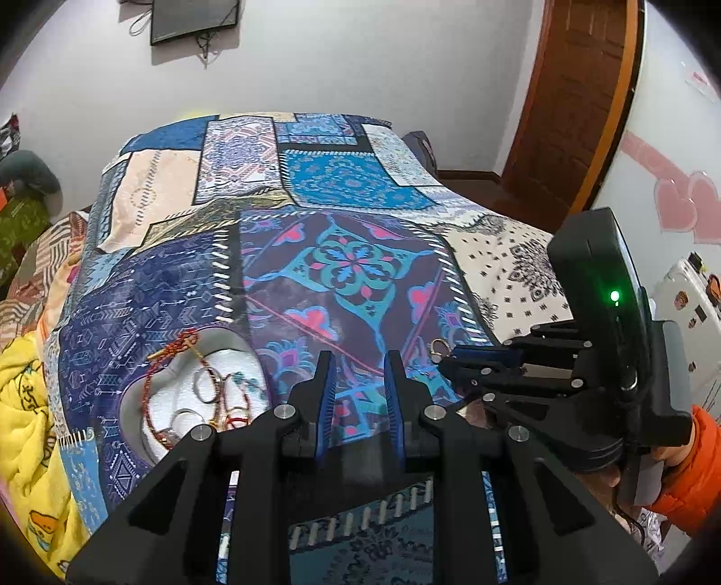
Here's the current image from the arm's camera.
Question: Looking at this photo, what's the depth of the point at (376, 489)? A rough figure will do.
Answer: It's about 0.13 meters away.

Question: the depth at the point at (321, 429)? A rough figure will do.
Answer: Somewhere near 0.08 meters.

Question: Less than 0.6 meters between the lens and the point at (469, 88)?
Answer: No

